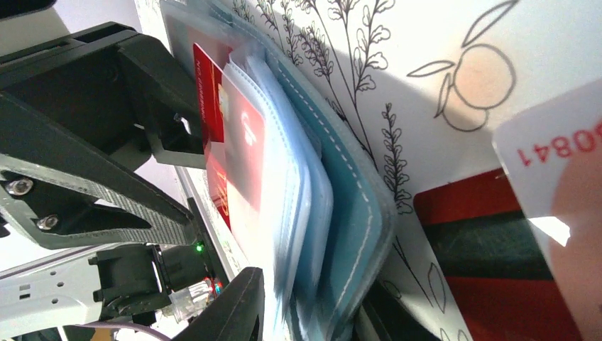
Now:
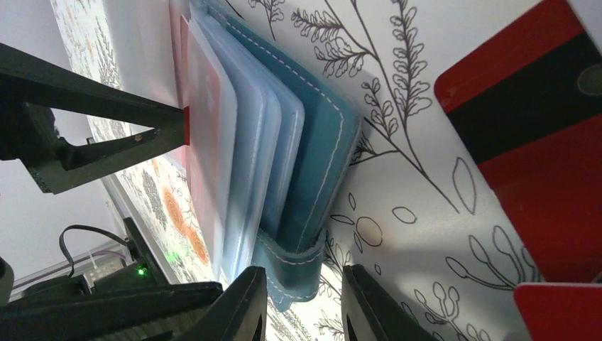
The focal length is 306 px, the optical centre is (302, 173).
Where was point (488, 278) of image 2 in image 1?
out of view
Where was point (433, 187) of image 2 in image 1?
[413, 278]
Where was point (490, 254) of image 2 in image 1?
out of view
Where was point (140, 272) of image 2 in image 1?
[198, 248]
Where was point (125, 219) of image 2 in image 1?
[188, 198]
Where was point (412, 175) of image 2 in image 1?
[398, 261]
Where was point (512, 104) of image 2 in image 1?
[472, 241]
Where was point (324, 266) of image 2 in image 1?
hidden
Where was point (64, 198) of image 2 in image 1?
[142, 173]
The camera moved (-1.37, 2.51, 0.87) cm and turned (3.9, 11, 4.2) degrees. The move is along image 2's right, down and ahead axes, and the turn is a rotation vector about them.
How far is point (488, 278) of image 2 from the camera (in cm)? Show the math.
Match in image 1: out of view, so can't triangulate
Estimated depth ≈ 6.2 cm
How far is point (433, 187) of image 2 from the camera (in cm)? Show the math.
Match in image 1: (413, 278)
Lens distortion: small
With the camera's turn undone = (413, 278) rotated by (-3.9, -11, -4.2) degrees = (360, 290)
Parallax in y = 290 − 187 = 103 px
Pixels from centre = 290 − 173 = 117 px
Depth = (focal length × move down − pixels from centre × move ahead) / parallax = (306 × 2.51 − 117 × 0.87) / 103 = (768.06 − 101.79) / 103 = 666.27 / 103 = 6.5 cm
